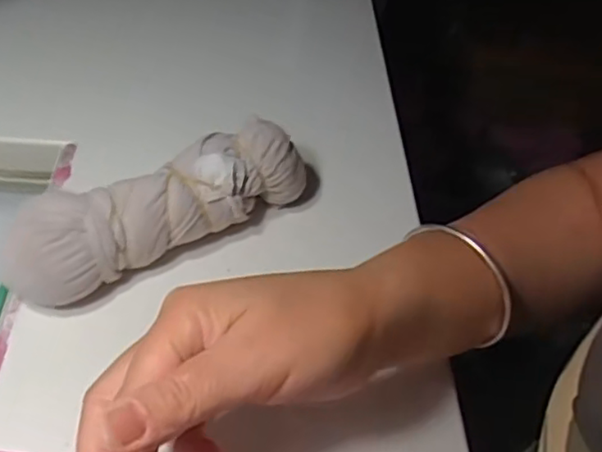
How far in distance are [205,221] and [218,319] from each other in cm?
14.9

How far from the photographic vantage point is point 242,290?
24.9cm

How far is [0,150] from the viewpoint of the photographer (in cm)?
44.3

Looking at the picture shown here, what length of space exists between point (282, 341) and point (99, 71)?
0.579m

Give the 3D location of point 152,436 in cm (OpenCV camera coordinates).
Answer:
(-5.0, 6.9, 21.2)

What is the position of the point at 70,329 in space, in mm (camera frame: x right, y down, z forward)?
(-135, 59, 361)

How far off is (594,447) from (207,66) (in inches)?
25.58

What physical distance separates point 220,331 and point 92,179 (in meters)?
0.555

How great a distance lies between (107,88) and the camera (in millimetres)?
723

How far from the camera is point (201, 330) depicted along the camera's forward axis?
0.779ft

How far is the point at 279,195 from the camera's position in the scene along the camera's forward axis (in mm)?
408

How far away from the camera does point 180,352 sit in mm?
234

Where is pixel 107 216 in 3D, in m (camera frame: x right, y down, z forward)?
(-0.112, -0.006, 0.351)

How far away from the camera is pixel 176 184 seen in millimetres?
366

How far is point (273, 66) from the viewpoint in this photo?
0.815 meters

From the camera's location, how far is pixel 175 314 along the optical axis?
24.1 cm

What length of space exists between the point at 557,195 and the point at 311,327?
0.194 metres
